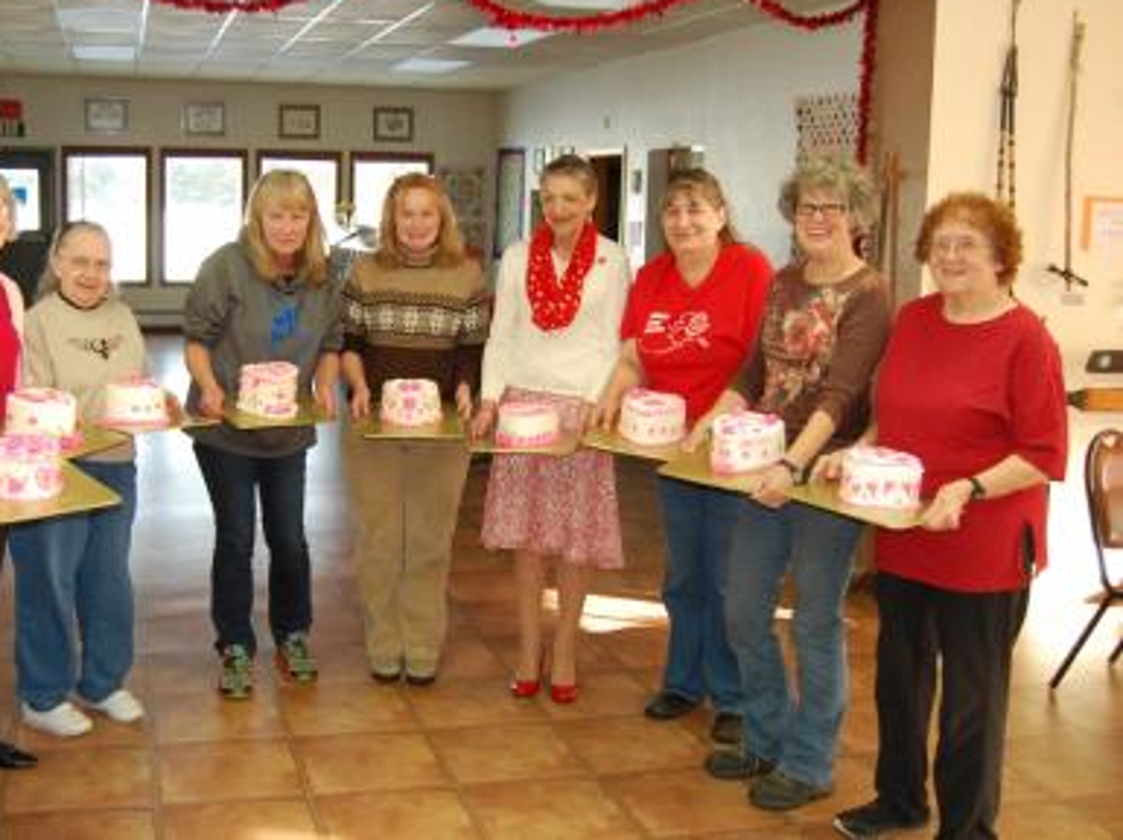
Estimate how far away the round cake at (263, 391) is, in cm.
331.8
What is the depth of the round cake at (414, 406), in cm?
337.7
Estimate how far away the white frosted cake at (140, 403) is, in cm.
315.2
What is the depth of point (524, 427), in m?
3.285
